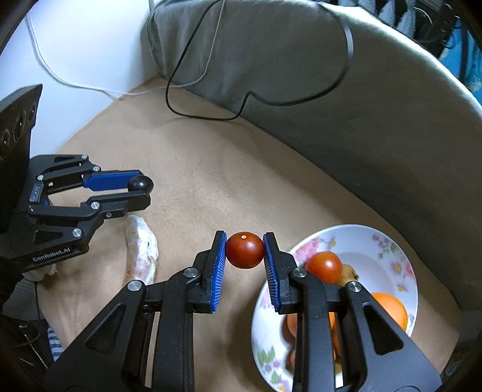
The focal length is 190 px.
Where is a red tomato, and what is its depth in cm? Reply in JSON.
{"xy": [245, 250], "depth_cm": 10.4}
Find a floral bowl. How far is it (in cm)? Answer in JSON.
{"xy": [388, 240], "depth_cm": 14.2}
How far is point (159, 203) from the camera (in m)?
0.196
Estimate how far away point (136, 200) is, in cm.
13.3
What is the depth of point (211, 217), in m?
0.189
